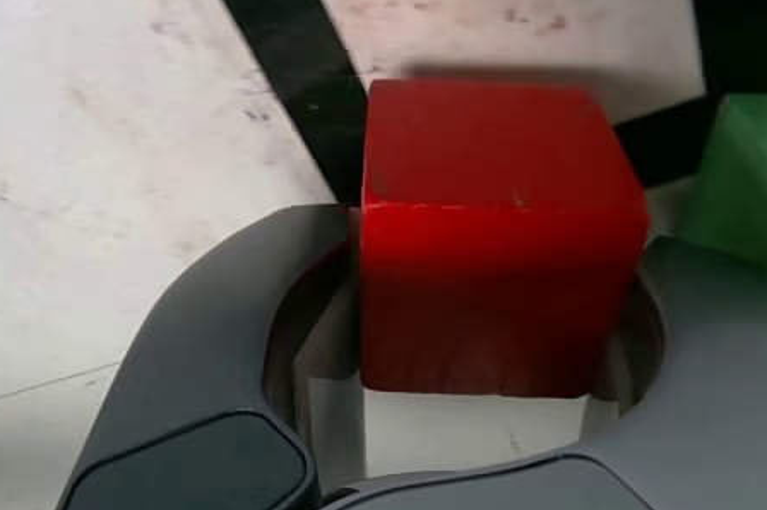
### How long do you think the matte red cube is, in centimeters? Reply in plain English.
It's 5.3cm long.

### How much is the width of the matte red cube, in centimeters? Reply in plain English.
I'd estimate 3.8cm.

